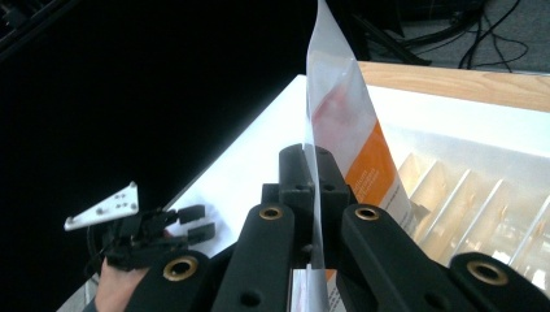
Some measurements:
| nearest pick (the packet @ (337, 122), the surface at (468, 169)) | packet @ (337, 122) |
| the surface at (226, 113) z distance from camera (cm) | 101.3 |
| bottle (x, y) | can't see any bottle |
